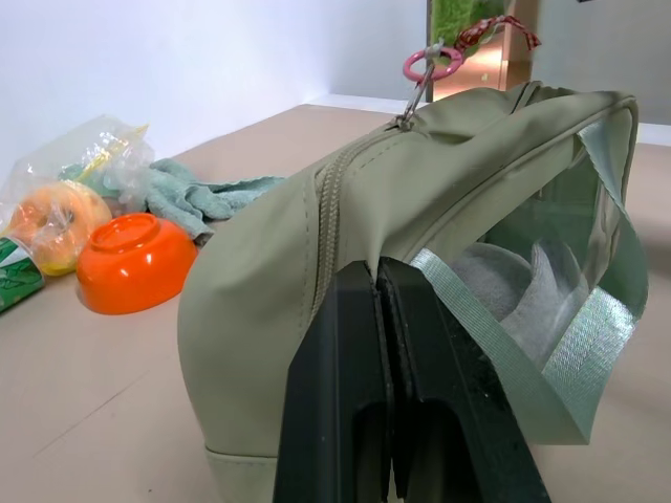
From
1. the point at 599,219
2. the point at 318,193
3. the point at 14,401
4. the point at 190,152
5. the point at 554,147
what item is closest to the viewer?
the point at 318,193

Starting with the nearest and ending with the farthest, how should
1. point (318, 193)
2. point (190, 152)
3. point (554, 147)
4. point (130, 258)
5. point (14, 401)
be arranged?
point (318, 193)
point (554, 147)
point (14, 401)
point (130, 258)
point (190, 152)

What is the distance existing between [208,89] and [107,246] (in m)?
0.428

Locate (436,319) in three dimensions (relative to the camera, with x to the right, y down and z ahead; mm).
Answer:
(17, 12, 70)

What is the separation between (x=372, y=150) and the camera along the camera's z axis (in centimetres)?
12.9

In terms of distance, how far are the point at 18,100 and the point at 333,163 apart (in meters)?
0.540

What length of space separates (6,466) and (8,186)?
267 millimetres

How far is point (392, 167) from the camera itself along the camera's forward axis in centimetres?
12.2

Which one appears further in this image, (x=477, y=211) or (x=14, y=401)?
(x=14, y=401)

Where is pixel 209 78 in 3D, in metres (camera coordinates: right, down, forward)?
(-0.208, -0.283, 0.672)

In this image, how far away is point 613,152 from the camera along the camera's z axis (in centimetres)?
18.2

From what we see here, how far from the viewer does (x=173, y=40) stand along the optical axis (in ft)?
2.006

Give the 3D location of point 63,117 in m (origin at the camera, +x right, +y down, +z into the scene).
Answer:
(-0.349, -0.170, 0.521)

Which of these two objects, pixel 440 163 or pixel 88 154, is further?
pixel 88 154

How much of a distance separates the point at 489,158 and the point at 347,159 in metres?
0.046

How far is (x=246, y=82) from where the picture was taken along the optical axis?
73.2 centimetres

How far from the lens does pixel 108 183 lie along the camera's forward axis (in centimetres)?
40.6

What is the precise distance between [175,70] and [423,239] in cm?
63.8

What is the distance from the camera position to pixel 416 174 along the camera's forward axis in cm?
12.0

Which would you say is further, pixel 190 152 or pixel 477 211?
pixel 190 152

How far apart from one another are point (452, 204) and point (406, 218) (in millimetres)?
22

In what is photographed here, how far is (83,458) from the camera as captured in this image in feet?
0.737

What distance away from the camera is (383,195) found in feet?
0.367
